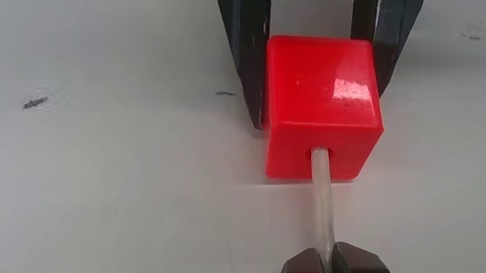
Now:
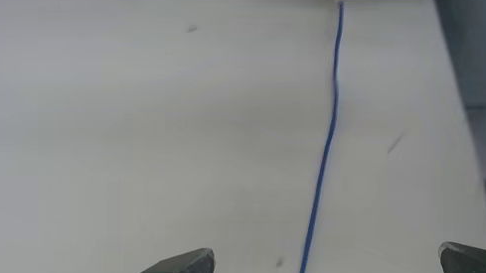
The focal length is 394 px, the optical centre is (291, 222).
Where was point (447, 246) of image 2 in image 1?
on the gripper
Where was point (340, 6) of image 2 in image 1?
hidden
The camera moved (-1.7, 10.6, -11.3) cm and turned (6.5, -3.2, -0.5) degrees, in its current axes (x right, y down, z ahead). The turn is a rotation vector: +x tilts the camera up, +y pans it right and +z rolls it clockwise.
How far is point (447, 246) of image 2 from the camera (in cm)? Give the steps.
Match in image 1: it moves with the camera, so can't triangulate
Depth by eye ≈ 9.8 cm
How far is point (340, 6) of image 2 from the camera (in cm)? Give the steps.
Match in image 1: hidden, so can't triangulate
Depth by eye ≈ 25.8 cm
